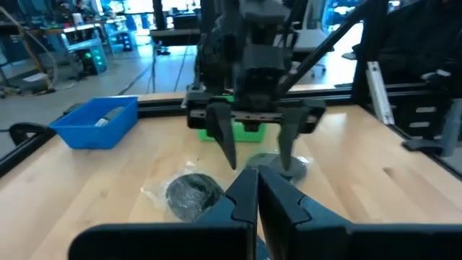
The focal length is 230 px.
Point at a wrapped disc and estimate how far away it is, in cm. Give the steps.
Position in the image: (193, 194)
Edge pixels: (172, 213), (209, 176)
Size in the image = sqrt((209 - 172)^2 + (213 - 176)^2) = 52 px
Real size: about 7.8 cm
Depth = focal length * real size / size in the image = 230 * 7.8 / 52 = 34.5 cm
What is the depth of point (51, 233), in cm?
29.0
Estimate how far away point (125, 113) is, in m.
0.501
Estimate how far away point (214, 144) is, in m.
0.456
